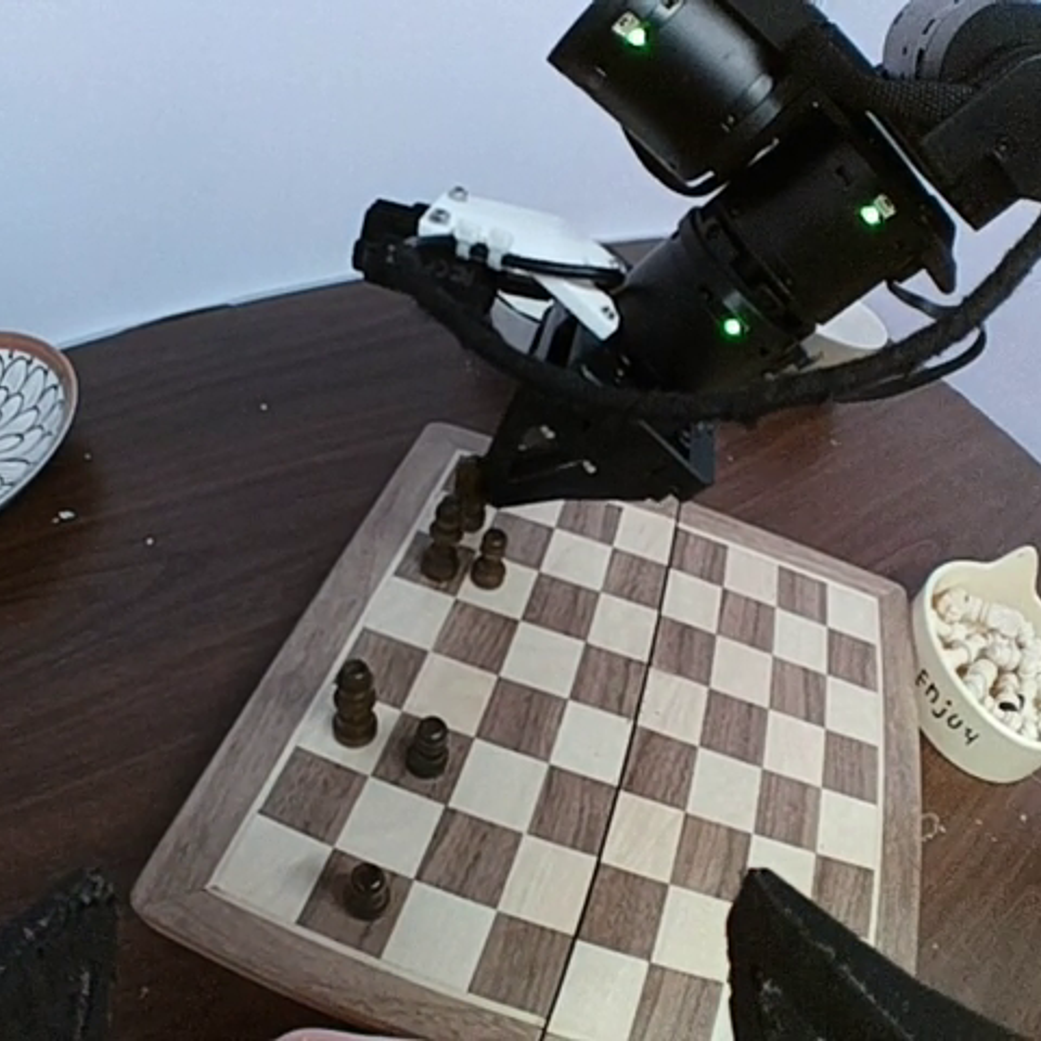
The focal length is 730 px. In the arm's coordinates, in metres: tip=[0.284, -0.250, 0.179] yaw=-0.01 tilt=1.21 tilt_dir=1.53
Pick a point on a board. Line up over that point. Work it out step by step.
Board: pixel (675, 705)
Going straight down, the gripper lands at: (382, 1032)
Offset right in the image ≈ 0.115 m
Offset up in the image ≈ 0.127 m
Image right, in the arm's axes = (cos(yaw), sin(yaw)) = (cos(-0.01), sin(-0.01)) = (1.000, -0.010)
Image up, in the arm's axes = (-sin(yaw), cos(yaw)) = (0.010, 1.000)
Move = offset right · image right + offset up · image up = 0.115 · (1.000, -0.010) + 0.127 · (0.010, 1.000) = (0.116, 0.126) m
Target = tip + move = (0.284, -0.250) + (0.116, 0.126) = (0.400, -0.124) m
Length of the move = √(0.116² + 0.126²) = 0.171 m
Lined up before moving (within 0.02 m)? 0.171 ≥ 0.02, so no
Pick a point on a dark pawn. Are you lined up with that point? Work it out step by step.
Dark pawn: pixel (426, 760)
Going straight down, the gripper lands at: (382, 1032)
Offset right in the image ≈ 0.011 m
Offset up in the image ≈ 0.095 m
Image right, in the arm's axes = (cos(yaw), sin(yaw)) = (cos(-0.01), sin(-0.01)) = (1.000, -0.010)
Image up, in the arm's axes = (-sin(yaw), cos(yaw)) = (0.010, 1.000)
Move = offset right · image right + offset up · image up = 0.011 · (1.000, -0.010) + 0.095 · (0.010, 1.000) = (0.012, 0.095) m
Target = tip + move = (0.284, -0.250) + (0.012, 0.095) = (0.296, -0.155) m
Length of the move = √(0.012² + 0.095²) = 0.096 m
Lined up (within 0.02 m)? 0.096 ≥ 0.02, so no
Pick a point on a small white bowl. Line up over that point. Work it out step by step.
Small white bowl: pixel (974, 742)
Going straight down, the gripper lands at: (382, 1032)
Offset right in the image ≈ 0.287 m
Offset up in the image ≈ 0.105 m
Image right, in the arm's axes = (cos(yaw), sin(yaw)) = (cos(-0.01), sin(-0.01)) = (1.000, -0.010)
Image up, in the arm's axes = (-sin(yaw), cos(yaw)) = (0.010, 1.000)
Move = offset right · image right + offset up · image up = 0.287 · (1.000, -0.010) + 0.105 · (0.010, 1.000) = (0.288, 0.102) m
Target = tip + move = (0.284, -0.250) + (0.288, 0.102) = (0.572, -0.148) m
Length of the move = √(0.288² + 0.102²) = 0.306 m
Lined up before moving (within 0.02 m)? 0.306 ≥ 0.02, so no
